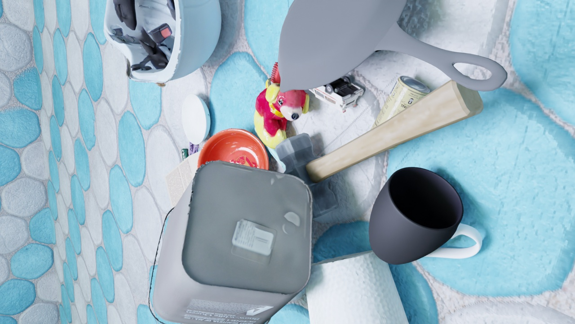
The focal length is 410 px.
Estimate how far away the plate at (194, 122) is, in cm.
85.5
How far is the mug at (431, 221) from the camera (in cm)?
46.0
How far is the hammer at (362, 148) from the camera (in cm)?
47.9
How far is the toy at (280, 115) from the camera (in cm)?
63.5
